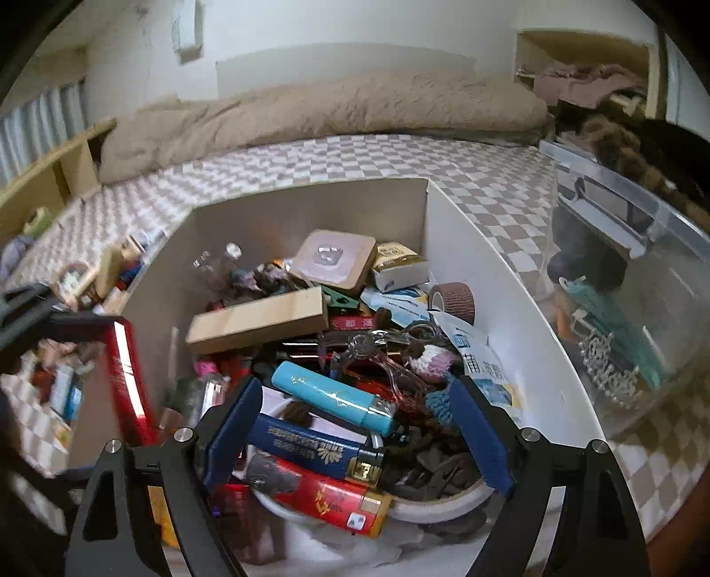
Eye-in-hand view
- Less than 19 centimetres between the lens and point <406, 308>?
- No
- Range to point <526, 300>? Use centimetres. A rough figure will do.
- Estimated at 13 centimetres.
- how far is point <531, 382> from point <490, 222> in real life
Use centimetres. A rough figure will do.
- Best guess: 36 centimetres.
